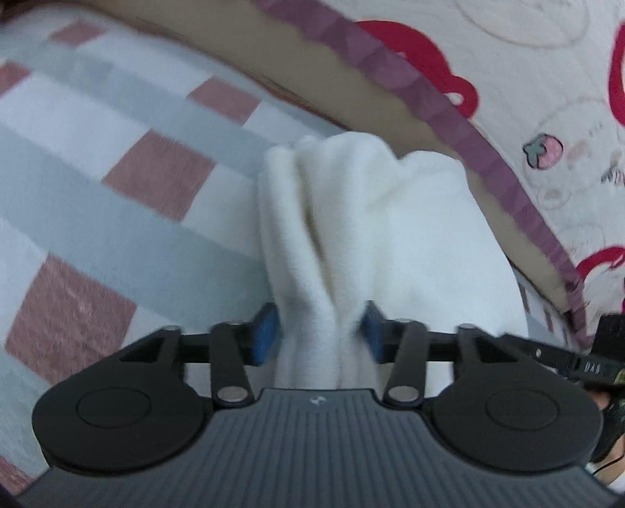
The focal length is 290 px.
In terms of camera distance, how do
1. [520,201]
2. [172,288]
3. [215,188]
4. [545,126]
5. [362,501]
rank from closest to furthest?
[362,501], [172,288], [215,188], [545,126], [520,201]

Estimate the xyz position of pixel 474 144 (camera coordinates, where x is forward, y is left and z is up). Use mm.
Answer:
(345, -218, 149)

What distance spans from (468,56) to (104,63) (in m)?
0.419

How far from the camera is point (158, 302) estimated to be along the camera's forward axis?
15.4cm

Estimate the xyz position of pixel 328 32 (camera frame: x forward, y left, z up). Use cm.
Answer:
(27.1, -1.3, 25.5)

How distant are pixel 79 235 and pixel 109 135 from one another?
9.6 cm

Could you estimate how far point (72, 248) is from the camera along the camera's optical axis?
0.132 m

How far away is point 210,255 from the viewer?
0.618ft

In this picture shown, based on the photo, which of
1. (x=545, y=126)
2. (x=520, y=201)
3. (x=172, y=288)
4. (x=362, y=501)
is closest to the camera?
(x=362, y=501)

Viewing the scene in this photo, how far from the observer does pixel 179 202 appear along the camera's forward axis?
19.4cm

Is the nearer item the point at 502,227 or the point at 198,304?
the point at 198,304

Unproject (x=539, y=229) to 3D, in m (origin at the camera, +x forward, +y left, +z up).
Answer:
(0.429, -0.411, 0.042)

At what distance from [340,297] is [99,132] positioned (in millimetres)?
227

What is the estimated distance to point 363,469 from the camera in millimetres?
41

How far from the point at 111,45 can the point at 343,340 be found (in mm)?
404

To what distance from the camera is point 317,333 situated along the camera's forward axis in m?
0.131

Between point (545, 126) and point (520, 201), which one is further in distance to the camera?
point (520, 201)

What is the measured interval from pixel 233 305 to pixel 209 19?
350mm

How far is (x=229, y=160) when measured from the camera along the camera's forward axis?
0.240 meters

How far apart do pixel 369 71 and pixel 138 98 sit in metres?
0.261

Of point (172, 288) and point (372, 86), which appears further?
point (372, 86)

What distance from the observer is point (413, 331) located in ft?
0.313

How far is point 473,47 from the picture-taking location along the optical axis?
247 mm
